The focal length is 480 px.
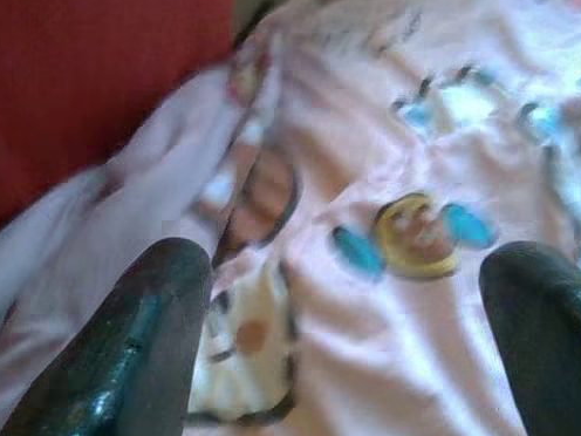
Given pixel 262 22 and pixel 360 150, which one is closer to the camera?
pixel 360 150

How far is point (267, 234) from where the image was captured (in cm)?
43.1

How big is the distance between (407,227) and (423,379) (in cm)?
11.3

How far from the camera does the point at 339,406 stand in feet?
0.947

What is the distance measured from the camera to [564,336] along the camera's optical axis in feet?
0.225

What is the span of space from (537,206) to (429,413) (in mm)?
195

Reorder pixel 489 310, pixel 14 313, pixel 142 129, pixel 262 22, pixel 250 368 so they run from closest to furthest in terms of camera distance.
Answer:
pixel 489 310 → pixel 250 368 → pixel 14 313 → pixel 142 129 → pixel 262 22

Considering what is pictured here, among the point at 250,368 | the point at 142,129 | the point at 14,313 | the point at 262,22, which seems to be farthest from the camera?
the point at 262,22

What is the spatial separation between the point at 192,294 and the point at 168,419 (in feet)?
0.077

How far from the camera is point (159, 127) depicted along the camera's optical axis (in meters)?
0.473

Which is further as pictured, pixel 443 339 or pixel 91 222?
pixel 91 222

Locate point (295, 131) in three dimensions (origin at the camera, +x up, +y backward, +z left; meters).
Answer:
(0.093, -0.524, -0.006)

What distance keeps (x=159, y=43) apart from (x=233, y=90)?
0.373 ft

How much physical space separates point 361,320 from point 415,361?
43mm

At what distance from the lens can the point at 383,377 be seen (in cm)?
28.9

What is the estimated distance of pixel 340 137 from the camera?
49.8cm

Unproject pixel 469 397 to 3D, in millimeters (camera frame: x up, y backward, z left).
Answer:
(-118, -300, -116)

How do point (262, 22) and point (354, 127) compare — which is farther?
point (262, 22)

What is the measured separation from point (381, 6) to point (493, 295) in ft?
2.321

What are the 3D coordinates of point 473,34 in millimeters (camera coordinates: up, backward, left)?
(247, -639, -247)

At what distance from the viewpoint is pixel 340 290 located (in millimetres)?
317

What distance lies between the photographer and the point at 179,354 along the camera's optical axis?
0.084 m

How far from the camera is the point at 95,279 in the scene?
1.203 feet
